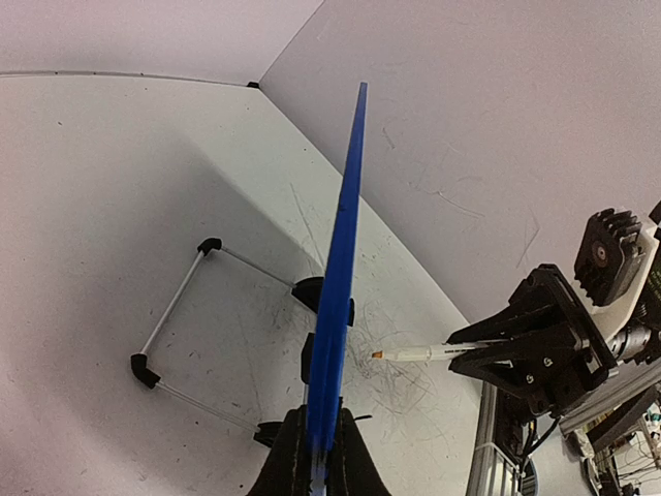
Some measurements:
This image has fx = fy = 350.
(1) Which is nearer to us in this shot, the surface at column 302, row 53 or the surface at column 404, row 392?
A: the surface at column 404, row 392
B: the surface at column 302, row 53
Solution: A
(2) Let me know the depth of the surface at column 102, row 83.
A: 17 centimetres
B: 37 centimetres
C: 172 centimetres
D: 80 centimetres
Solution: B
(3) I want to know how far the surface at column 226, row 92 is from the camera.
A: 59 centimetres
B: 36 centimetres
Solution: A
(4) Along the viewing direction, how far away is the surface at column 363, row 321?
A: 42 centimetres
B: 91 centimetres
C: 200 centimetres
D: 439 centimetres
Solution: A
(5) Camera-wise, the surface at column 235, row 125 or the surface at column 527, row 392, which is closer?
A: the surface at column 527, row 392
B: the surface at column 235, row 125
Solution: A
